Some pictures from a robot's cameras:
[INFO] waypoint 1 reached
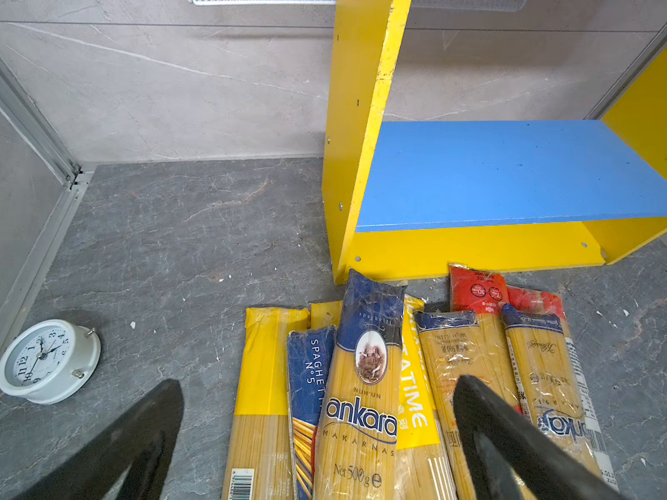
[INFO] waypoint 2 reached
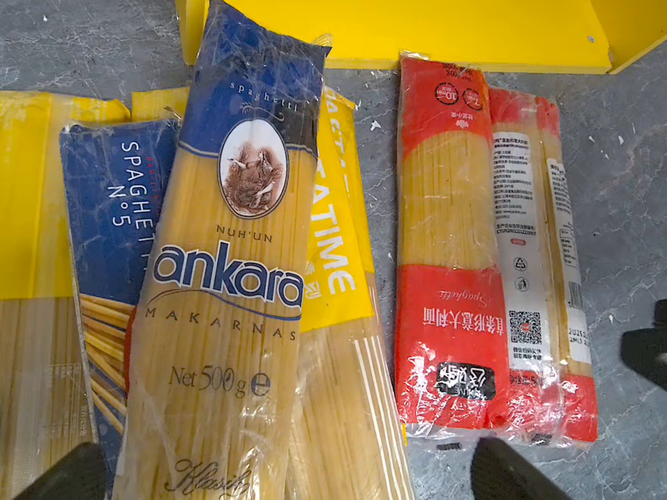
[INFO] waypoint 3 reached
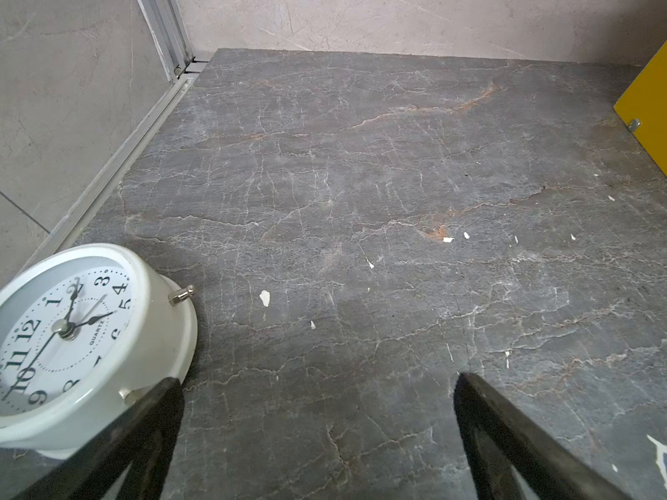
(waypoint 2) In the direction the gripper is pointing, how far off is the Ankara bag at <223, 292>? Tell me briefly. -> About 3.6in, forward only.
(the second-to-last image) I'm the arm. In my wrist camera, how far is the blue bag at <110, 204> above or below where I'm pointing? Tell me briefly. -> Around 0.8in up, I think.
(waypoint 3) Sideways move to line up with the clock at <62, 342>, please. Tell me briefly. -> For the clock at <62, 342>: 4.5in left.
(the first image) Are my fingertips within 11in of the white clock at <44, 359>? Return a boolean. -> False
